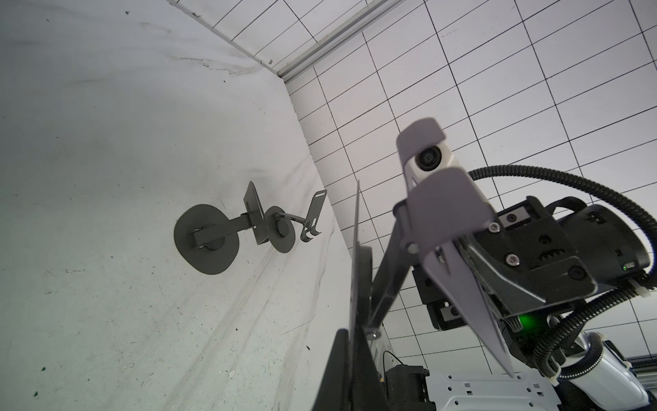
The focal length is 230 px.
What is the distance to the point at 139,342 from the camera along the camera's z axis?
20.0 centimetres

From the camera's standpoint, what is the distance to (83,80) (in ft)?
0.758

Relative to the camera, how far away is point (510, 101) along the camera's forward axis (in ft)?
1.815

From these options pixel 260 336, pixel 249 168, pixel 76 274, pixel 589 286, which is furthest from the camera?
pixel 249 168

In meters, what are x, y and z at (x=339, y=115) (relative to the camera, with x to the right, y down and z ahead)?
(0.000, -0.251, 0.681)

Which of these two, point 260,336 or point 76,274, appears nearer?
point 76,274

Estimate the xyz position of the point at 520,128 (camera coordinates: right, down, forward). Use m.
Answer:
(0.433, -0.177, 0.554)

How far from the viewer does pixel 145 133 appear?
0.268 meters

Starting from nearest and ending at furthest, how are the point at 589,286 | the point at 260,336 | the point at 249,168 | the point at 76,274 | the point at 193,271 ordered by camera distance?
the point at 589,286 < the point at 76,274 < the point at 193,271 < the point at 260,336 < the point at 249,168

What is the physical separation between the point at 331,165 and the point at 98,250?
0.563 m

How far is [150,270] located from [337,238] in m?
0.469

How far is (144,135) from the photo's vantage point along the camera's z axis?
265mm

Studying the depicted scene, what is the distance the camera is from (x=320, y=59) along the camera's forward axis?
0.678 metres

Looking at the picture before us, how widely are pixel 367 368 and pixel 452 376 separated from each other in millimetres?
440

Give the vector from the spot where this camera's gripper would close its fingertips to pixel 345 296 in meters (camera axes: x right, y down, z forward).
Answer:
(0.014, 0.160, 0.484)

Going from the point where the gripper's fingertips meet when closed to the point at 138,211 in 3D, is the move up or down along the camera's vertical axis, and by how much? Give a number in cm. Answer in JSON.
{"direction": "up", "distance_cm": 4.6}

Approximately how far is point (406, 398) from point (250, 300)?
0.970 ft

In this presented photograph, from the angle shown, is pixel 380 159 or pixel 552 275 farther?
pixel 380 159

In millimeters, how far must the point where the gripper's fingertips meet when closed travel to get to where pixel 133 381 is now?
211

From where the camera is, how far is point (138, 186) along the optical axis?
0.796 ft

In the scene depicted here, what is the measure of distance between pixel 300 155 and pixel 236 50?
0.258 m

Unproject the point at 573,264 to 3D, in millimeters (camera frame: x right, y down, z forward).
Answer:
(133, 31, 131)

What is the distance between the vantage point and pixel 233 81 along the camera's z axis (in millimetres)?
458

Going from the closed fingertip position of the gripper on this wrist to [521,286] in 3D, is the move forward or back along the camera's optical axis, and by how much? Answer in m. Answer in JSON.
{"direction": "forward", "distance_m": 0.024}

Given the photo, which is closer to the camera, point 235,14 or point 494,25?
point 235,14

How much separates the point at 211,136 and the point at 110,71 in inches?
4.79

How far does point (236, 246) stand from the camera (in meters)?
0.327
